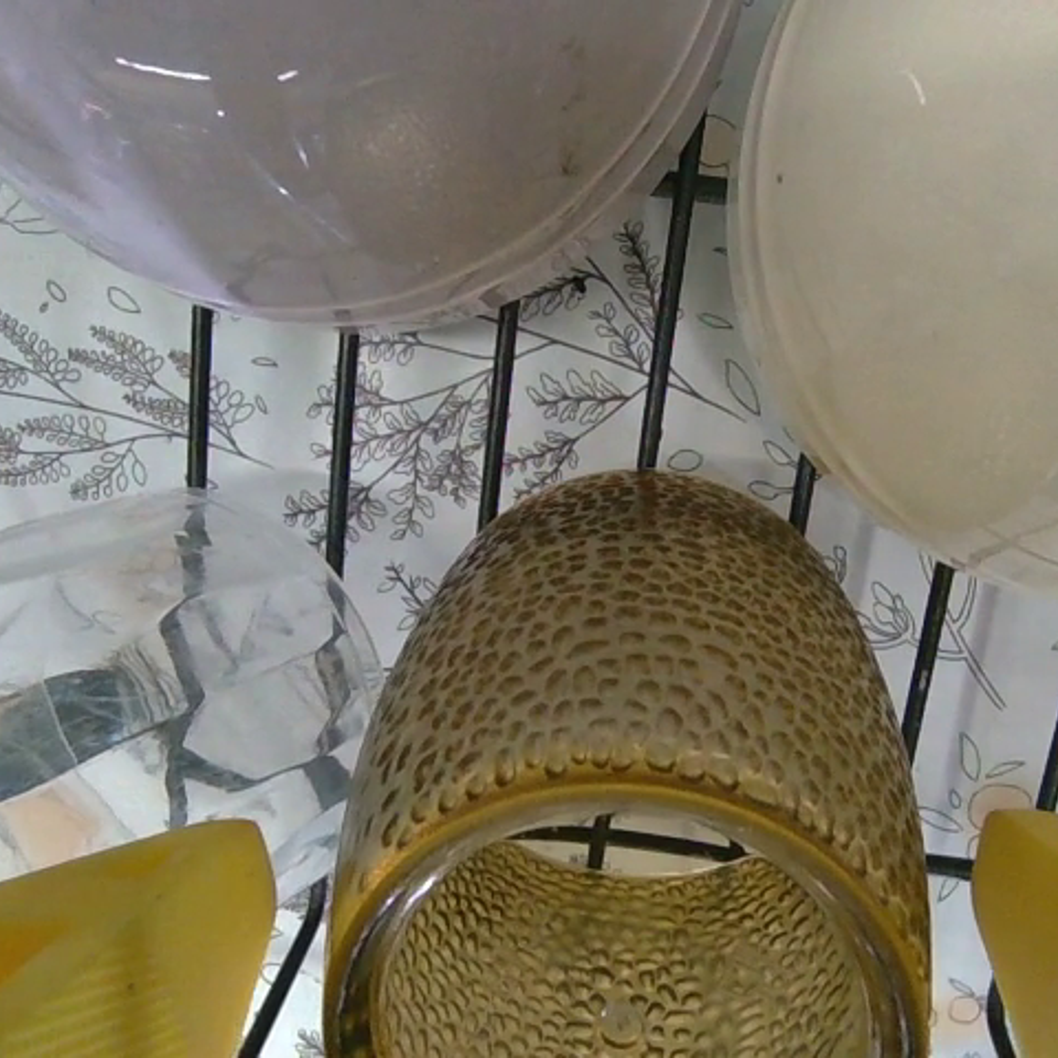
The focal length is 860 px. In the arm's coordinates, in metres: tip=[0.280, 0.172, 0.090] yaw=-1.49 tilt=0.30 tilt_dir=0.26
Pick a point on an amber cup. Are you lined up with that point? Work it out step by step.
Amber cup: at (629, 706)
Going straight down, the gripper lands at: (638, 653)
Offset right in the image ≈ 0.002 m
Offset up in the image ≈ 0.024 m, after correcting for the viewing angle (in raw pixels, the point is below the landing spot)
Image right, in the arm's axes = (cos(yaw), sin(yaw)) = (cos(-1.49), sin(-1.49)) = (0.081, -0.997)
Image up, in the arm's axes = (-sin(yaw), cos(yaw)) = (0.997, 0.081)
Move = offset right · image right + offset up · image up = 0.002 · (0.081, -0.997) + 0.024 · (0.997, 0.081) = (0.024, 0.000) m
Goal = tip + move = (0.280, 0.172) + (0.024, 0.000) = (0.304, 0.172) m
Length of the move = √(0.024² + 0.000²) = 0.024 m
Lined up (within 0.02 m)? 0.024 ≥ 0.02, so no
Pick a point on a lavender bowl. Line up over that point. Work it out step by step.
Lavender bowl: at (342, 135)
Going straight down, the gripper lands at: (638, 653)
Offset right in the image ≈ -0.027 m
Offset up in the image ≈ 0.075 m
Image right, in the arm's axes = (cos(yaw), sin(yaw)) = (cos(-1.49), sin(-1.49)) = (0.081, -0.997)
Image up, in the arm's axes = (-sin(yaw), cos(yaw)) = (0.997, 0.081)
Move = offset right · image right + offset up · image up = -0.027 · (0.081, -0.997) + 0.075 · (0.997, 0.081) = (0.073, 0.033) m
Goal = tip + move = (0.280, 0.172) + (0.073, 0.033) = (0.353, 0.205) m
Length of the move = √(0.073² + 0.033²) = 0.080 m
Already lined up (within 0.02 m)? 0.080 ≥ 0.02, so no
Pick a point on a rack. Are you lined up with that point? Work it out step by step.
Rack: at (662, 331)
Going straight down, the gripper lands at: (638, 653)
Offset right in the image ≈ 0.005 m
Offset up in the image ≈ 0.060 m
Image right, in the arm's axes = (cos(yaw), sin(yaw)) = (cos(-1.49), sin(-1.49)) = (0.081, -0.997)
Image up, in the arm's axes = (-sin(yaw), cos(yaw)) = (0.997, 0.081)
Move = offset right · image right + offset up · image up = 0.005 · (0.081, -0.997) + 0.060 · (0.997, 0.081) = (0.060, 0.000) m
Goal = tip + move = (0.280, 0.172) + (0.060, 0.000) = (0.340, 0.172) m
Length of the move = √(0.060² + 0.000²) = 0.060 m
Lined up (within 0.02 m)? 0.060 ≥ 0.02, so no
